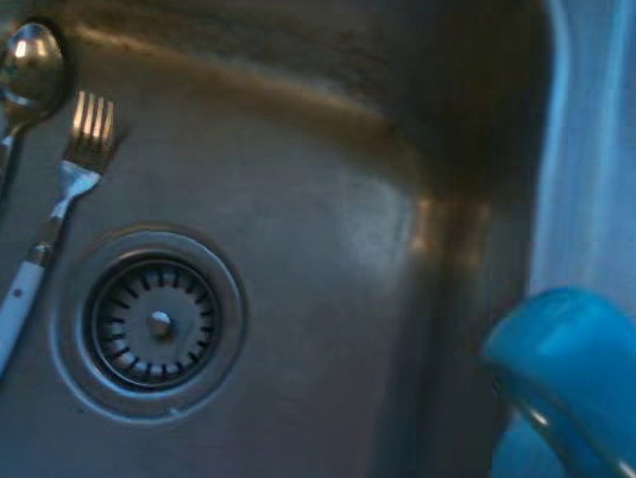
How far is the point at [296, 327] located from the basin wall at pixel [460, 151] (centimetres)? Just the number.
14.7
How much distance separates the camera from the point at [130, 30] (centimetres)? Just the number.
47.4
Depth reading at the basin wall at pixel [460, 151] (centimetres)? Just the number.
42.1
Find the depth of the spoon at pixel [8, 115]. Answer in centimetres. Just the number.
47.0
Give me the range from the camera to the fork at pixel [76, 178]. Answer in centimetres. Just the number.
46.4
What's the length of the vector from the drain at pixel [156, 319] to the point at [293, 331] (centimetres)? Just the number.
8.6
